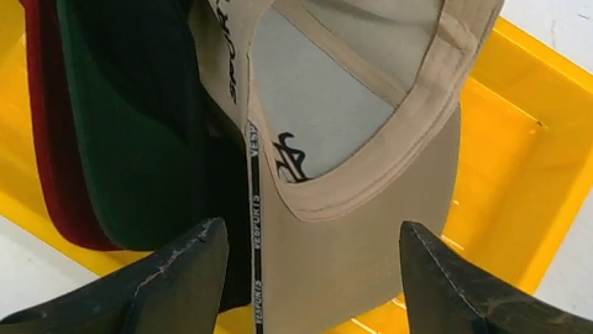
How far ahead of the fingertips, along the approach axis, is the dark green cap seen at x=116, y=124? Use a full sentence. To be level with the dark green cap seen at x=116, y=124, the gripper must still advance 3.1 inches.
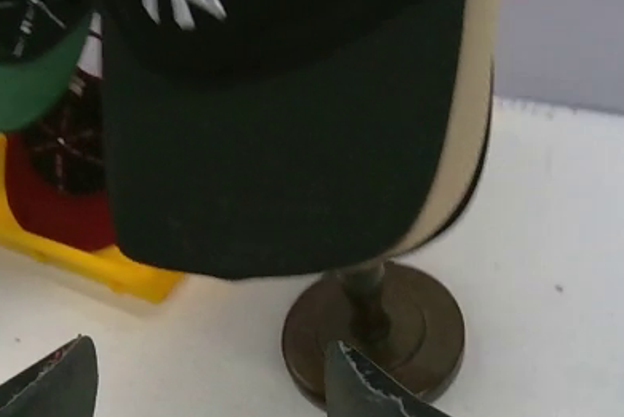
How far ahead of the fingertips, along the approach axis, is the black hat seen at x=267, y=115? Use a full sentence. To be level with the black hat seen at x=267, y=115, the gripper must still advance 4.2 inches.
